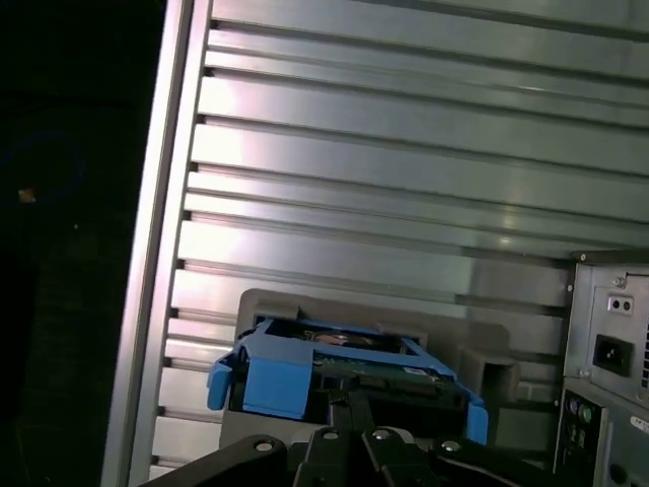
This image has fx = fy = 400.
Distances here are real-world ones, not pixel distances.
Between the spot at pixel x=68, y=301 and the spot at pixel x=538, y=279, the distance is 1193 mm.
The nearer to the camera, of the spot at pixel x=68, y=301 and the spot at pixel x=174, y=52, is the spot at pixel x=174, y=52.
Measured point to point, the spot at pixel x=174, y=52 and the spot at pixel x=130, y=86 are 957 mm apart.
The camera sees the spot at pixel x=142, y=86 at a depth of 1127 mm.
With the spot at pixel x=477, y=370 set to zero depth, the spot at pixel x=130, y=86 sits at 844 mm.
